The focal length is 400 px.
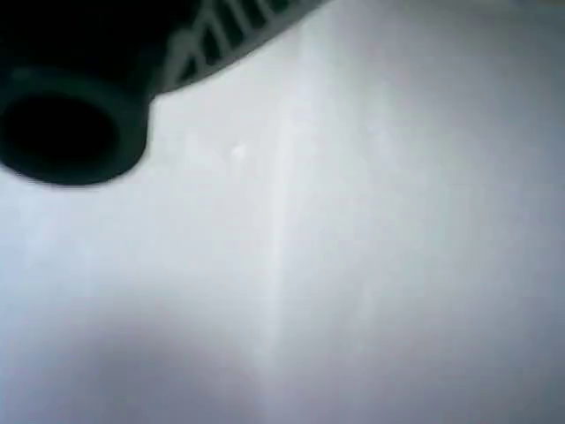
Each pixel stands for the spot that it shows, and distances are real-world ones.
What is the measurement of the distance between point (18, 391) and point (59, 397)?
0.02 m

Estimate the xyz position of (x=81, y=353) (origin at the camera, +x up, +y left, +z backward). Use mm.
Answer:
(-83, 110, -227)

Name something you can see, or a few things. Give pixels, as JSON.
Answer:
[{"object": "black sleeve", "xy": [66, 132]}]

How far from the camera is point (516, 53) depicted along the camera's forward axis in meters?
0.17

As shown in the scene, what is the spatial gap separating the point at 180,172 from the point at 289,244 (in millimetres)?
64

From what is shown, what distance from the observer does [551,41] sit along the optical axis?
0.564 ft

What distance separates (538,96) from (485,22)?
0.04 meters

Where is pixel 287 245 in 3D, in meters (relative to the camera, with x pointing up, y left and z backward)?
(-0.020, -0.005, -0.204)

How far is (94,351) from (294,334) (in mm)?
113

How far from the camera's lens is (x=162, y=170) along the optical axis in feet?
0.62

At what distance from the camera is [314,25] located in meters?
0.17

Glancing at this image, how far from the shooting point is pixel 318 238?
0.20m

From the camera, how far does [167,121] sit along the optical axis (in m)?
0.18

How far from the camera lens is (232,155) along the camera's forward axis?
18.7 centimetres

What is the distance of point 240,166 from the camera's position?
189 mm
